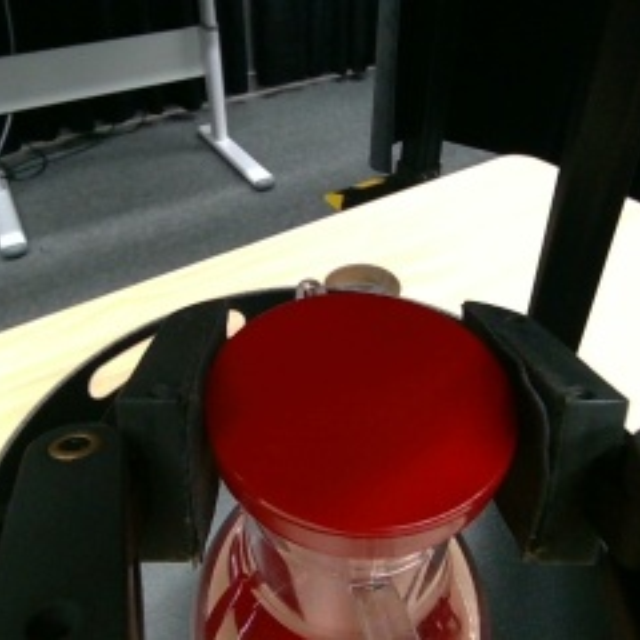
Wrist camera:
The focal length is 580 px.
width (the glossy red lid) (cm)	4.1
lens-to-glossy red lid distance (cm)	7.9
